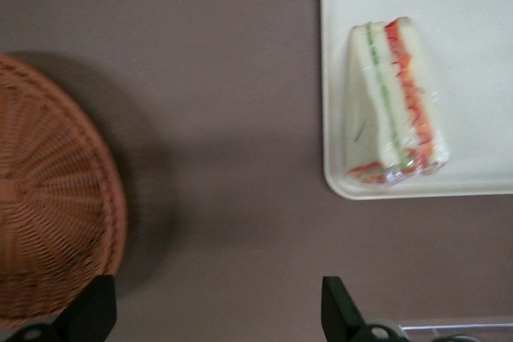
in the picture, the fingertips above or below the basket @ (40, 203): Below.
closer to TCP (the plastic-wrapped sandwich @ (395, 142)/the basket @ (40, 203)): The plastic-wrapped sandwich.
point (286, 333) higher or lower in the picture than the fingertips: Lower.
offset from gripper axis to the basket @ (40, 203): 21.2 cm left / 2.2 cm down.
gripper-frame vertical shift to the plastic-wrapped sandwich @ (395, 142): 5.5 cm up.
